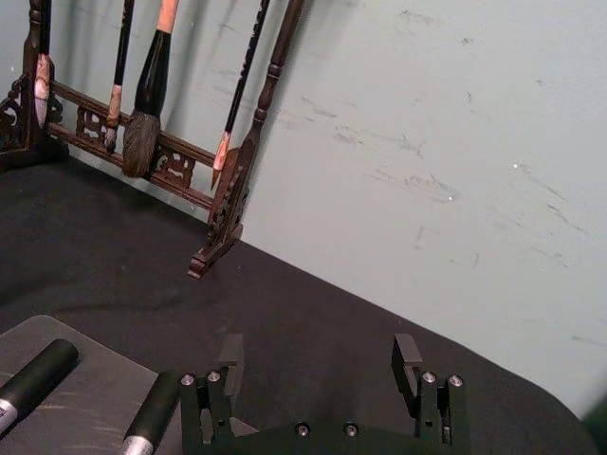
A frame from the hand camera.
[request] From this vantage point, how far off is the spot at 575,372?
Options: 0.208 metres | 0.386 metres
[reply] 0.386 metres
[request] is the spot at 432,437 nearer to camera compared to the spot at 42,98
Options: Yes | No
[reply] Yes
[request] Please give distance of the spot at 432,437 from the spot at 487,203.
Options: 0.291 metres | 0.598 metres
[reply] 0.291 metres
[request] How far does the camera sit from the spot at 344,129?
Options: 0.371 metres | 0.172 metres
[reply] 0.371 metres
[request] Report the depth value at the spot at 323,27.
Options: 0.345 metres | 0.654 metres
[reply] 0.345 metres
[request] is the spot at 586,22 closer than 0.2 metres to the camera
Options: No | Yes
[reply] No
